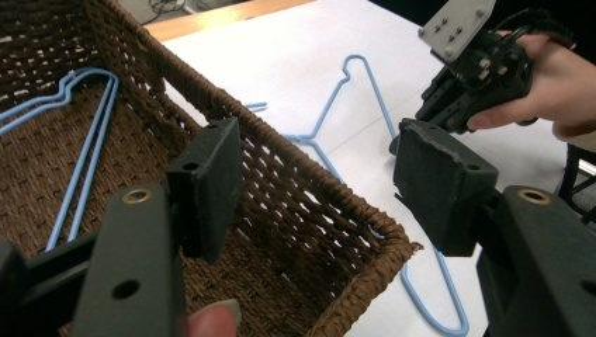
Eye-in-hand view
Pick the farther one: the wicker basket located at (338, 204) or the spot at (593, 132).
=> The spot at (593, 132)
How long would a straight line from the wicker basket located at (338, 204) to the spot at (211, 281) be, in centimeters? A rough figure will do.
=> Approximately 13 cm
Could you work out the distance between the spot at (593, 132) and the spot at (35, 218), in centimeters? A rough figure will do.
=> Approximately 48 cm
